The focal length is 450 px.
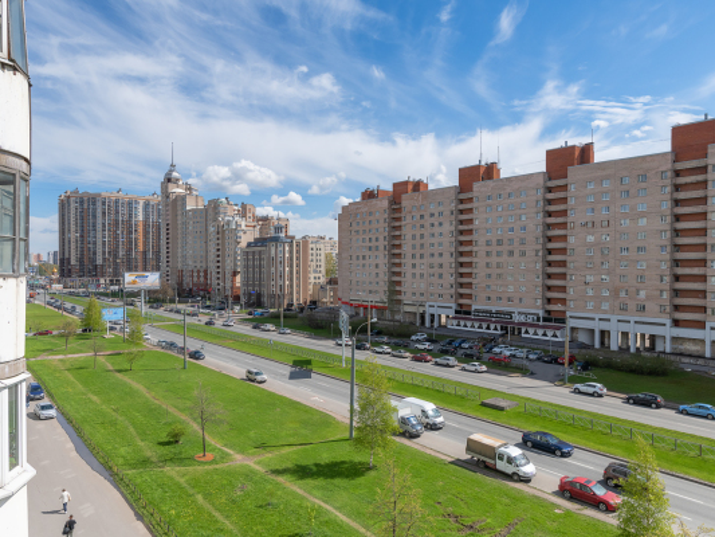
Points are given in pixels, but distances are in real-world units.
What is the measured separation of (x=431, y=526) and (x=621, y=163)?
2658 inches

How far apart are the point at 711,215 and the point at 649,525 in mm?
63035

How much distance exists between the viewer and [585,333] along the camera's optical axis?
7405 cm

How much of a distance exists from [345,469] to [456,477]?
20.7 feet

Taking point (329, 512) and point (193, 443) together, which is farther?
point (193, 443)

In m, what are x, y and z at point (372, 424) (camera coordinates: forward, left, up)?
(26.80, -0.83, -9.20)

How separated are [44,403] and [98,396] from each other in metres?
5.02

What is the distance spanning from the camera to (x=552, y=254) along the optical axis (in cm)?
7968

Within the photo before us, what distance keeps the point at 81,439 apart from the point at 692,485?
37484 mm

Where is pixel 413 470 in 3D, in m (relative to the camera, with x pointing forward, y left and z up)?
(25.99, -3.17, -11.49)

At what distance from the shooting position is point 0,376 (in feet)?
20.9

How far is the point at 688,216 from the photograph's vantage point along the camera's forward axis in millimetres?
65382

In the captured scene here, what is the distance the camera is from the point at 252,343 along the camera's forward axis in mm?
72200

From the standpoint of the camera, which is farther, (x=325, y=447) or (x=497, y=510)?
(x=325, y=447)

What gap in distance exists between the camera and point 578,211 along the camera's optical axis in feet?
246

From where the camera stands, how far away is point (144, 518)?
20.2 meters

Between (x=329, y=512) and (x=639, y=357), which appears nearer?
(x=329, y=512)

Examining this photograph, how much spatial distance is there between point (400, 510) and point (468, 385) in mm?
29940

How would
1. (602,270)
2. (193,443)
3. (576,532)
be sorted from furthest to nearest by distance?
1. (602,270)
2. (193,443)
3. (576,532)

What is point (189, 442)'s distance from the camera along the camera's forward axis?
97.2 ft

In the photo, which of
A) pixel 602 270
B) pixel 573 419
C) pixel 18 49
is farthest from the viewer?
pixel 602 270

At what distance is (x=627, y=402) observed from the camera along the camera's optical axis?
43.1 meters

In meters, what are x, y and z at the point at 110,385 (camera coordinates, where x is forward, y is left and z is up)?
(44.27, 24.68, -11.72)
